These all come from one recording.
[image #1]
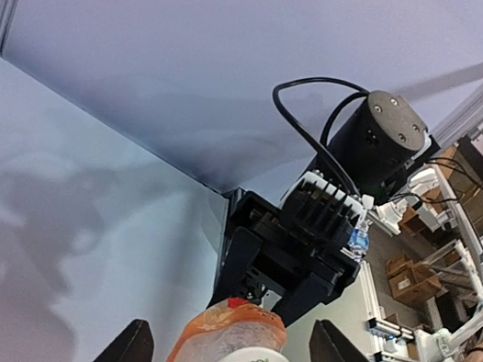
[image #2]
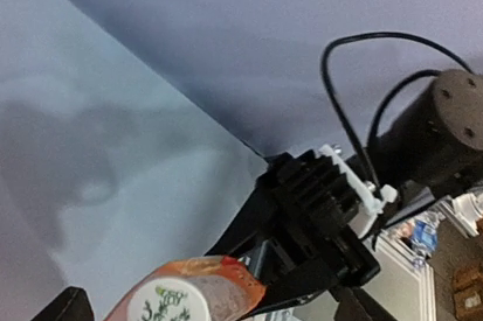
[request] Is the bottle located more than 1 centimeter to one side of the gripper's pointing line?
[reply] Yes
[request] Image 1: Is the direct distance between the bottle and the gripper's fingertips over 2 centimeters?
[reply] No
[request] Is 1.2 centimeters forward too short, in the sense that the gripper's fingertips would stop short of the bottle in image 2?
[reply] Yes
